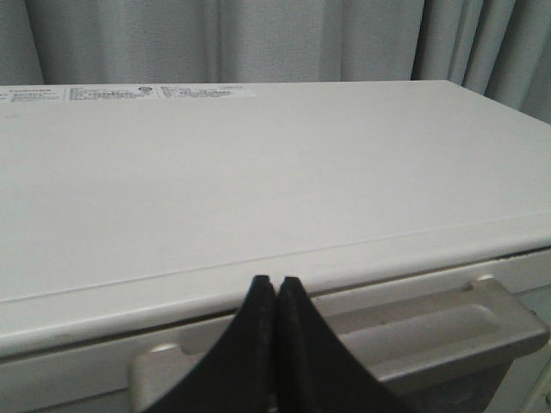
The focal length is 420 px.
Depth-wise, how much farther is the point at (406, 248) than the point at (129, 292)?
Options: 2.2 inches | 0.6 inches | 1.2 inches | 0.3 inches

1.2 inches

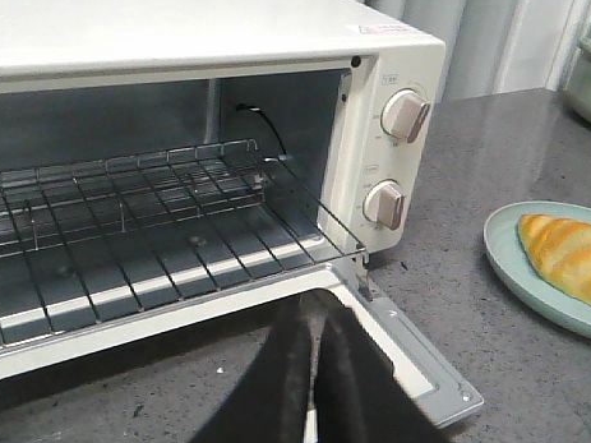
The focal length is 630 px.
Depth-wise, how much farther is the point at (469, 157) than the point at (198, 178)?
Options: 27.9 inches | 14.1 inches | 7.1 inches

7.1 inches

